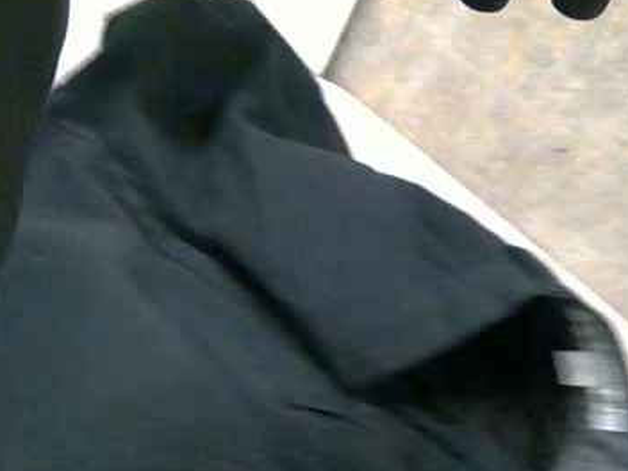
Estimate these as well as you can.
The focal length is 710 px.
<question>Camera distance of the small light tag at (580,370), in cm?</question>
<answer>The small light tag at (580,370) sits about 37.5cm away.</answer>
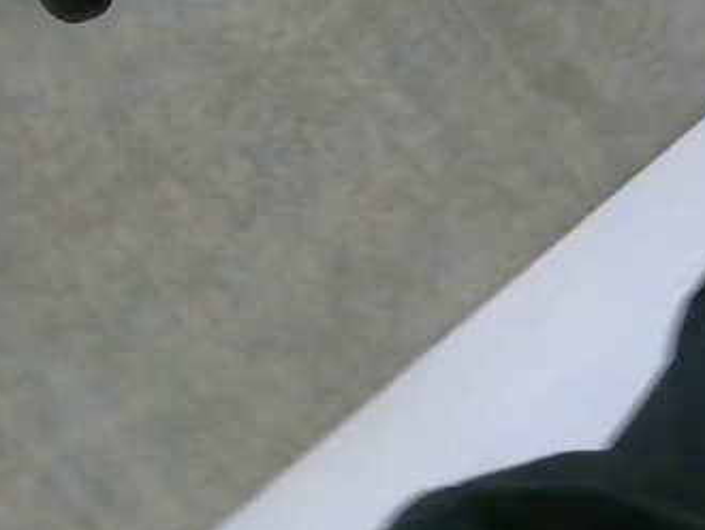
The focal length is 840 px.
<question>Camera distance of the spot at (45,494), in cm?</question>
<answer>The spot at (45,494) sits about 64.6cm away.</answer>
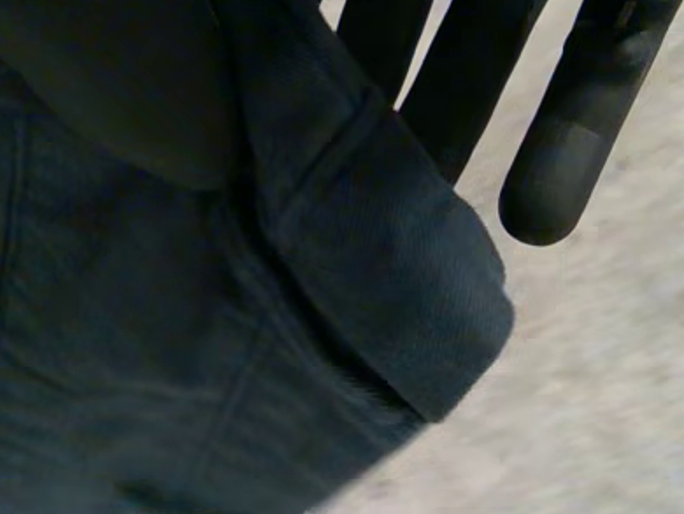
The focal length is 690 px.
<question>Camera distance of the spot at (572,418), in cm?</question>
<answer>The spot at (572,418) sits about 60.9cm away.</answer>
